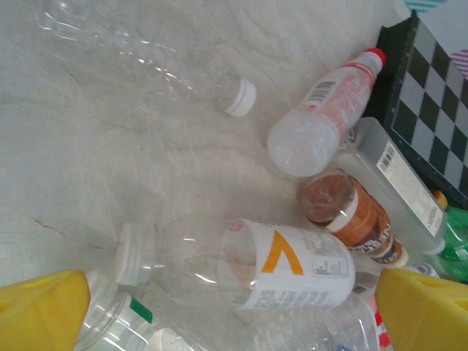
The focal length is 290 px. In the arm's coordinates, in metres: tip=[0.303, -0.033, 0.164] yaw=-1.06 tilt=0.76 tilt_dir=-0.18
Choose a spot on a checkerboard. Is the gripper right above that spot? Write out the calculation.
Checkerboard: pixel (431, 95)
Where the gripper would land: (147, 247)
Gap right in the picture: about 0.348 m
Gap up in the picture: about 0.163 m
Picture right, in the arm's axes = (cos(yaw), sin(yaw)) = (cos(-1.06), sin(-1.06)) = (0.489, -0.872)
Picture up, in the arm's axes = (-sin(yaw), cos(yaw)) = (0.872, 0.489)
Move = gap right * picture right + gap up * picture up = 0.348 * (0.489, -0.872) + 0.163 * (0.872, 0.489) = (0.312, -0.224) m
New position = tip + move = (0.303, -0.033) + (0.312, -0.224) = (0.615, -0.257) m
Distance to move = sqrt(0.312^2 + (-0.224)^2) = 0.384 m
Lined up (within 0.02 m)? 0.384 >= 0.02, so no
